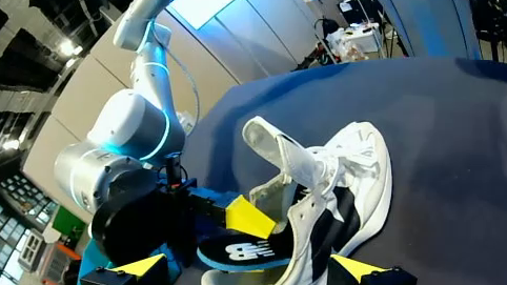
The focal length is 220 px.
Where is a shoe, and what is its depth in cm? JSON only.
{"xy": [327, 200], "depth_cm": 19.7}
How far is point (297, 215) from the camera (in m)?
0.18
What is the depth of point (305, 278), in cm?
18.5
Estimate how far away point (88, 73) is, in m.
1.61
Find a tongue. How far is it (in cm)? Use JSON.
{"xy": [297, 159], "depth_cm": 16.5}
